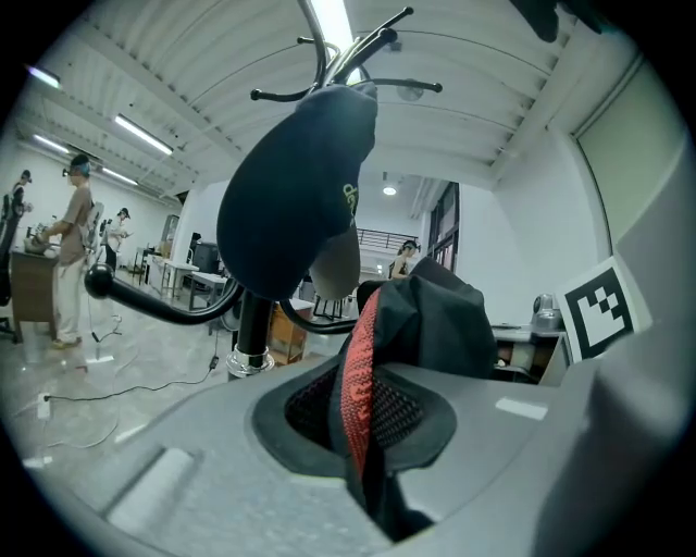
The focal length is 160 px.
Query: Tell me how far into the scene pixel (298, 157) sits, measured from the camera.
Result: 9.0 cm
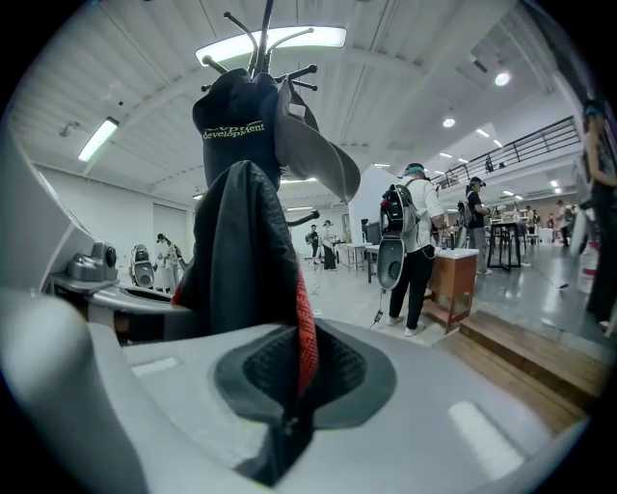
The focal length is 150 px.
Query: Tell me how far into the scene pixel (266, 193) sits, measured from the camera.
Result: 10.5 cm
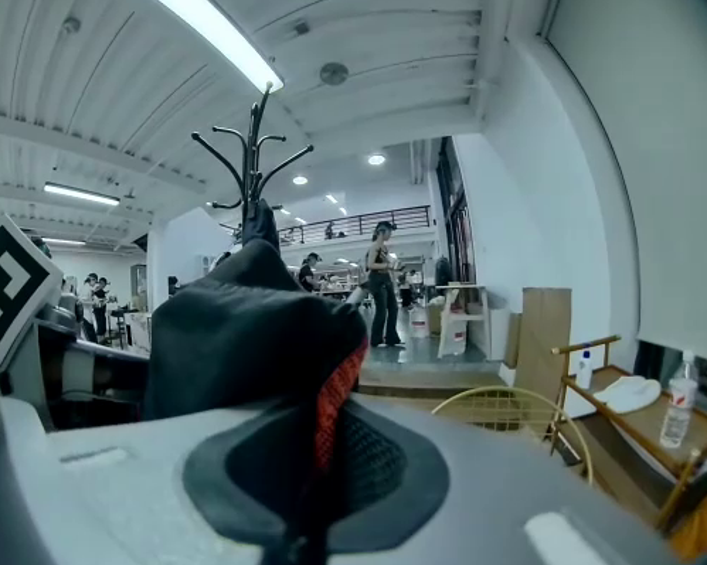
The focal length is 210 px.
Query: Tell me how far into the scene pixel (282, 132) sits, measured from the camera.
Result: 192.8 cm
